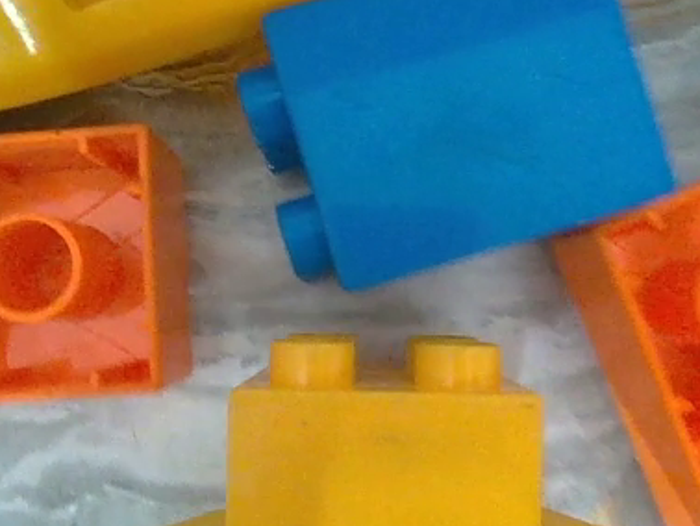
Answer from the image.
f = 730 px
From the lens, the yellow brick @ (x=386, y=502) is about 69 millimeters away.
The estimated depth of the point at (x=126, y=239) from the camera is 103 millimeters.
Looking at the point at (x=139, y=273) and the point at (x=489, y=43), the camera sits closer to the point at (x=489, y=43).
